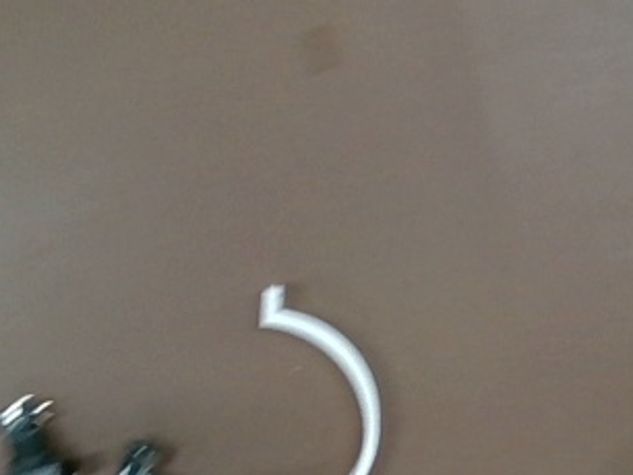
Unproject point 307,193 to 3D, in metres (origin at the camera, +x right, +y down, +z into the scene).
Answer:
(-0.005, -0.030, 0.558)

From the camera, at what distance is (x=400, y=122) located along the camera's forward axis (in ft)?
1.810

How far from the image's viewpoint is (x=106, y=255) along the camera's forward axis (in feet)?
1.866

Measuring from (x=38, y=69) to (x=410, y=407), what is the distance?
34.4cm

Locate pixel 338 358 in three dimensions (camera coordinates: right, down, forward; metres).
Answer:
(0.016, 0.084, 0.551)

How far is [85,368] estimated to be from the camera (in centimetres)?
57.3

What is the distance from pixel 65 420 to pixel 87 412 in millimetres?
17

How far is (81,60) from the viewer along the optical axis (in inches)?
22.21

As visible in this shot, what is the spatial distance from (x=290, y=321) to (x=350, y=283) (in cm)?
4.9

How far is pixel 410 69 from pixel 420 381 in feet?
0.709

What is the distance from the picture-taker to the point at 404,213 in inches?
21.82

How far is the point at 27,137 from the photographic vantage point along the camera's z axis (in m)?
0.569

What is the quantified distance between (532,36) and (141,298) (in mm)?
323

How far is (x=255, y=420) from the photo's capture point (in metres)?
0.567

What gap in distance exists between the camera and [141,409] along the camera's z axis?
571 millimetres

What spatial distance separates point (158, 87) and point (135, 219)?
0.091m

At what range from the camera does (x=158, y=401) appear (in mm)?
570

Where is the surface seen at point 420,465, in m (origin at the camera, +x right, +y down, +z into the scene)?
(0.075, 0.164, 0.561)
